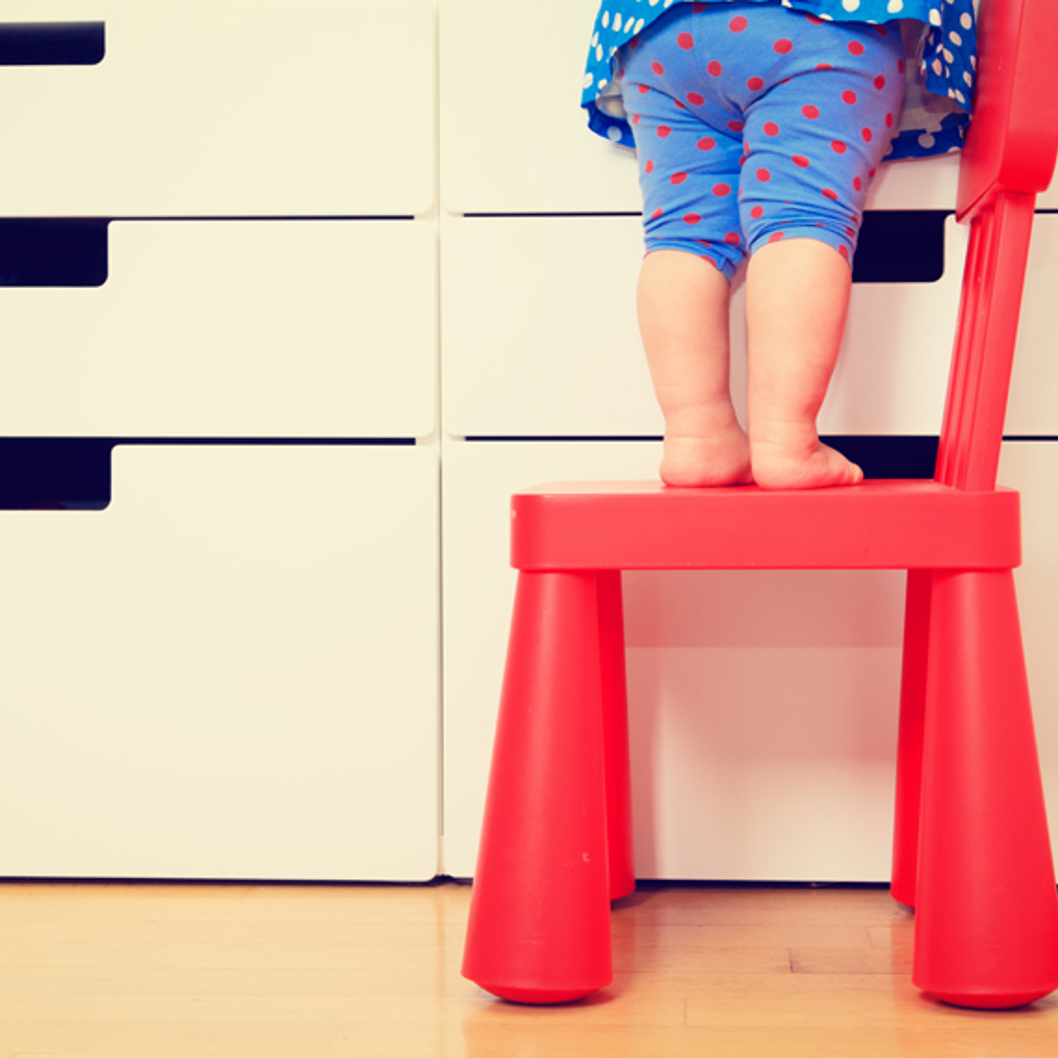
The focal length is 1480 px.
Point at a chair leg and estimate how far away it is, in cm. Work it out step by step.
Location: (984, 812)
Endpoints: (973, 574), (992, 1005)
Span in pixels = sqrt((992 - 973)**2 + (1005 - 574)**2) = 431 px
Real span ~ 24.4 cm
Depth = focal length * real span / span in pixels = 1480 * 24.4 / 431 = 83.8 cm
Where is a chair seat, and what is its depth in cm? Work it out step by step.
Location: (765, 526)
Endpoints: (513, 526), (1018, 526)
Span in pixels = 1018 - 513 = 505 px
Real span ~ 28.9 cm
Depth = focal length * real span / span in pixels = 1480 * 28.9 / 505 = 84.7 cm
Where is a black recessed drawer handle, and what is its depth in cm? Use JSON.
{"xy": [30, 251], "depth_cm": 120.2}
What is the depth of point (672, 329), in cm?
93.3
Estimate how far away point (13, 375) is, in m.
1.051
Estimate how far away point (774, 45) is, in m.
0.887
